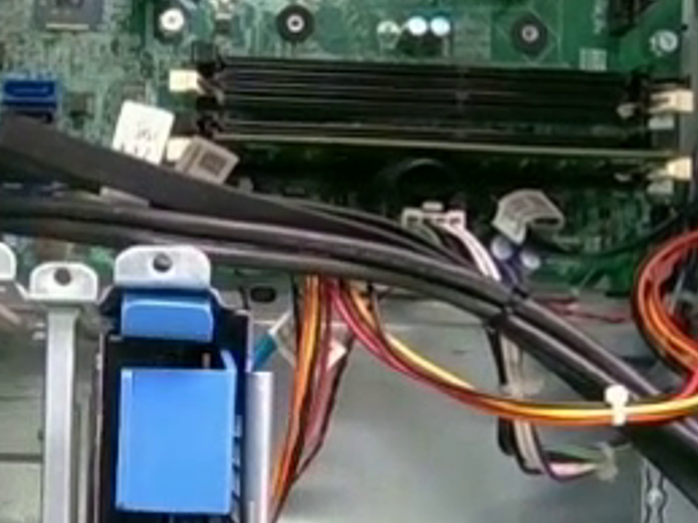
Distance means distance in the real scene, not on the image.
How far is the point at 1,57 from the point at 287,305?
119mm

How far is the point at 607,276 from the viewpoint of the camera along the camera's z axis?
361 mm

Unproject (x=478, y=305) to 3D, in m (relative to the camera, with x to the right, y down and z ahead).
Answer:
(0.033, 0.012, 0.288)

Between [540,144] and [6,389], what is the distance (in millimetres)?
183

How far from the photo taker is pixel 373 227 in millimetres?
283

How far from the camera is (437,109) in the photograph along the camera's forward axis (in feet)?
1.140

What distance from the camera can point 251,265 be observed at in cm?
26.7

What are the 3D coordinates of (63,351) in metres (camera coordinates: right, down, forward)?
(-0.052, 0.016, 0.190)

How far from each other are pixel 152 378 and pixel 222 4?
187 mm

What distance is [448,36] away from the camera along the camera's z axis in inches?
14.01

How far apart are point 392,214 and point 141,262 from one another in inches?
5.94

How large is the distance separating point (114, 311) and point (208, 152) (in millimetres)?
93

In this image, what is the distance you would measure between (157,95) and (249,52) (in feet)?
0.105

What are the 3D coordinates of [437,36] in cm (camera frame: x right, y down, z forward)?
(2.6, -7.0, 35.5)

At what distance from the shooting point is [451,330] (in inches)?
14.28

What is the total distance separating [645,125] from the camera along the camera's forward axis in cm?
35.5

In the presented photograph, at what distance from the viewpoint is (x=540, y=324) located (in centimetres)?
28.6

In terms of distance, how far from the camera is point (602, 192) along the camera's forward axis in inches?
14.32
